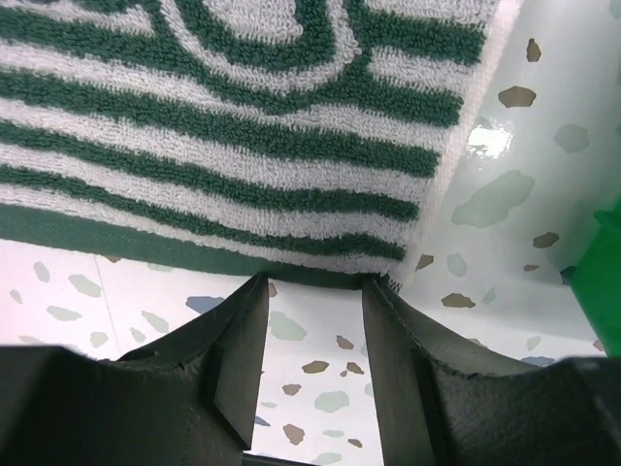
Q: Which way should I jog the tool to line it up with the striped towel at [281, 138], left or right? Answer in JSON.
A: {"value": "left"}
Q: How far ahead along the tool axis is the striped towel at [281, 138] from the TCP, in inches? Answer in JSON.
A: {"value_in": 0.8}
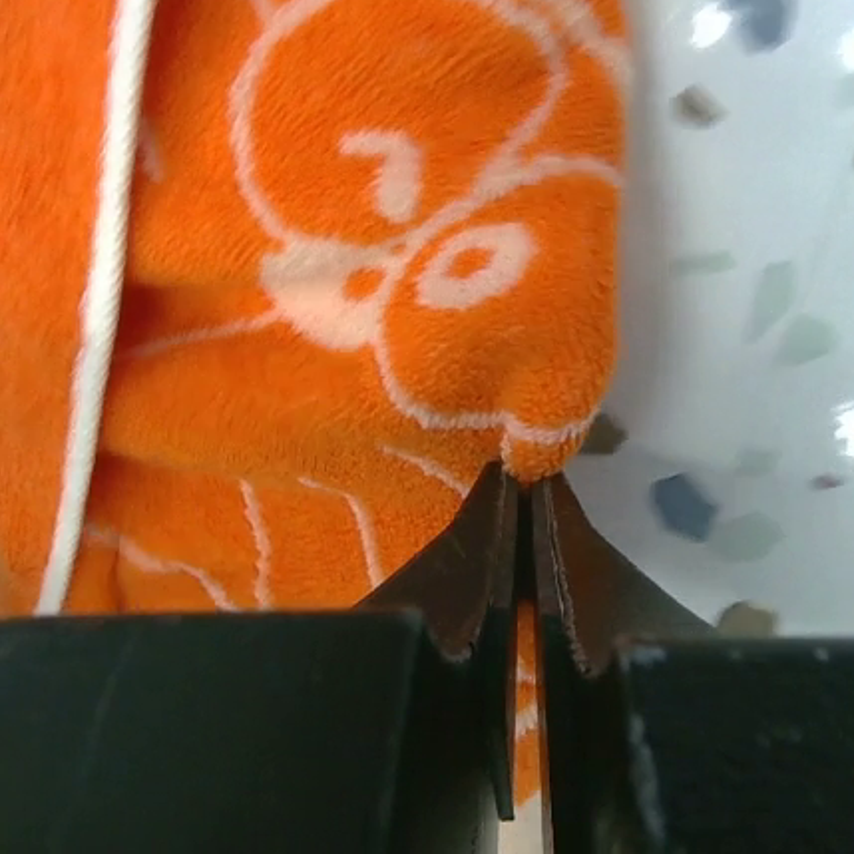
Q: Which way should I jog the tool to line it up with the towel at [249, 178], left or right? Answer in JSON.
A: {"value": "left"}
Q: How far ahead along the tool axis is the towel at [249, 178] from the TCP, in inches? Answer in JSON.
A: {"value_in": 1.3}
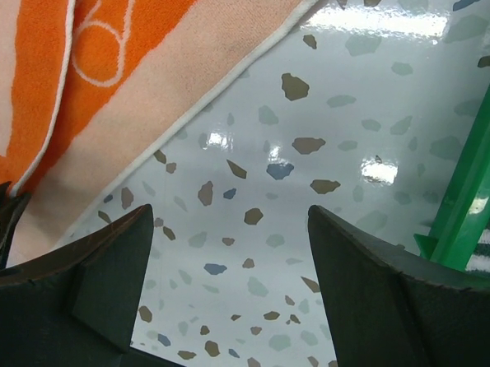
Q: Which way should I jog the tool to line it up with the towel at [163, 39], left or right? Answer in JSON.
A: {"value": "left"}
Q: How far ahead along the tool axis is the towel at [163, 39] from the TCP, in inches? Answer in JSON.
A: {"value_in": 4.9}
